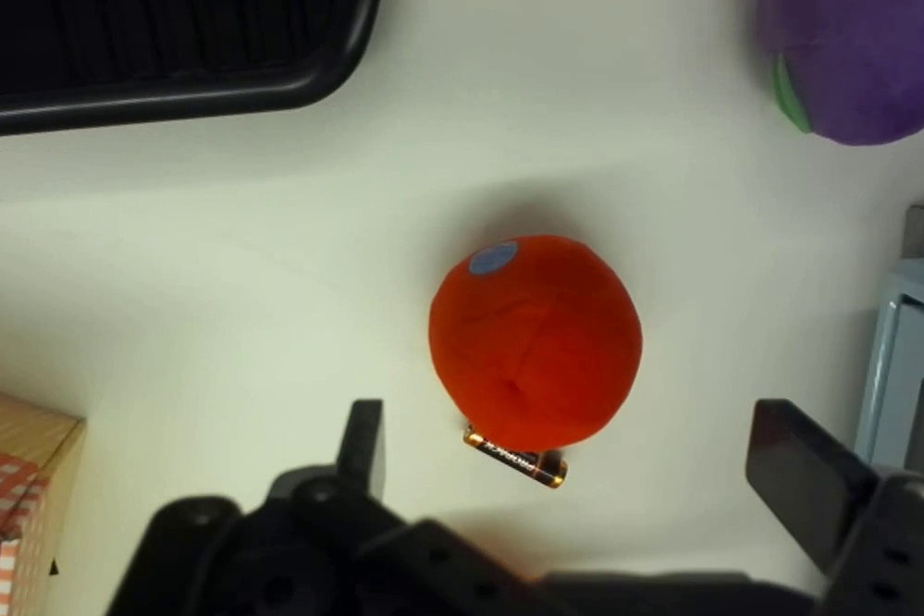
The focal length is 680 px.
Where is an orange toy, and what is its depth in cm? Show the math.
Position in the image: (534, 320)
Opposite edges: (479, 251), (595, 432)
Size in pixels = √((595 − 479)² + (432 − 251)²) = 215 px
Physical size ≈ 7.7 cm
Depth = focal length × physical size ÷ size in pixels = 680 × 7.7 ÷ 215 = 24.4 cm
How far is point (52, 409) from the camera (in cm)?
32.5
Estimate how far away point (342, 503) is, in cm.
11.2
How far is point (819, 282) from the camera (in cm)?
29.2
